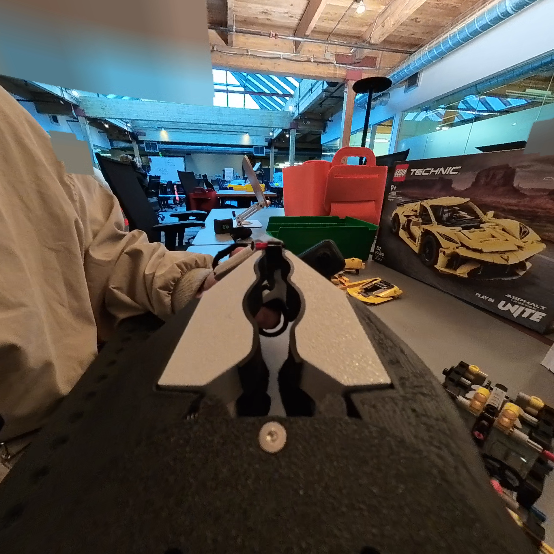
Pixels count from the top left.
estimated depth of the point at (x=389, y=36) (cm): 405.4
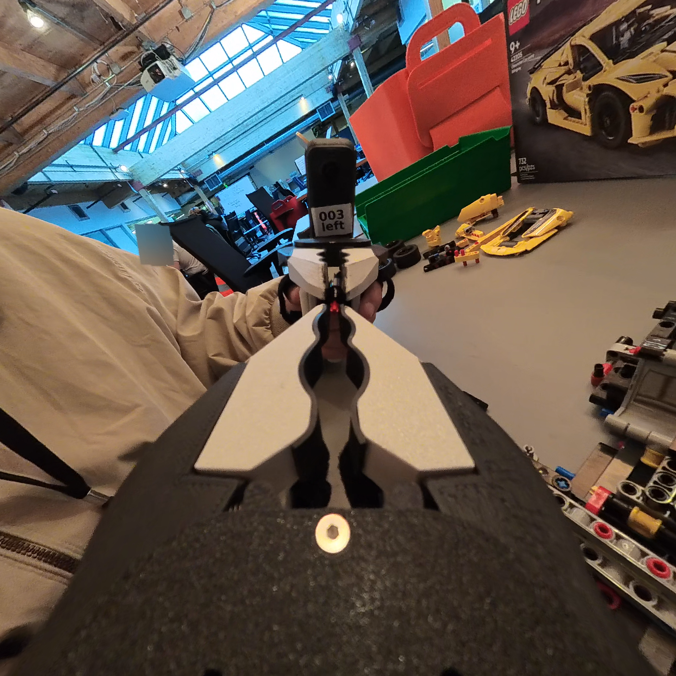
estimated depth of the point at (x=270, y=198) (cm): 327.4
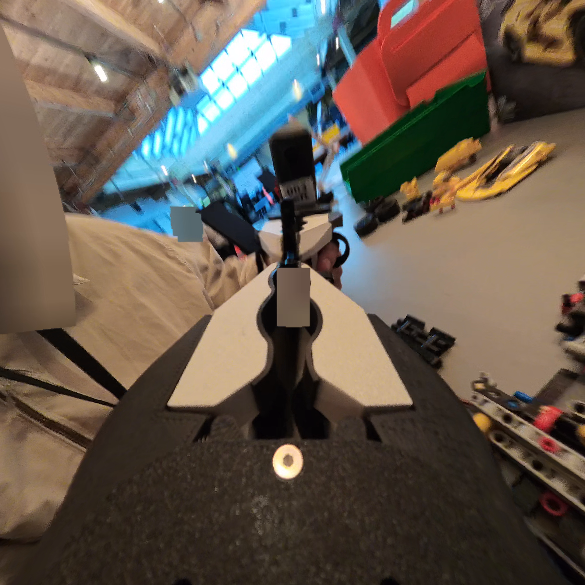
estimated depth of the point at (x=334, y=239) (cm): 24.5
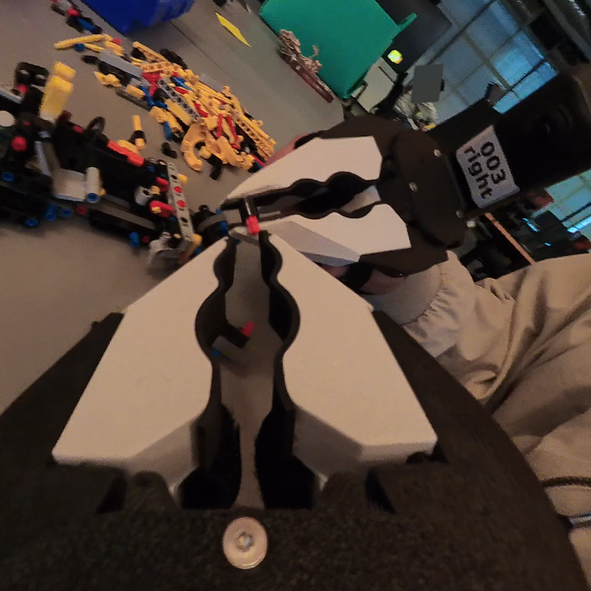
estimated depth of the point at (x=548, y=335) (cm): 40.3
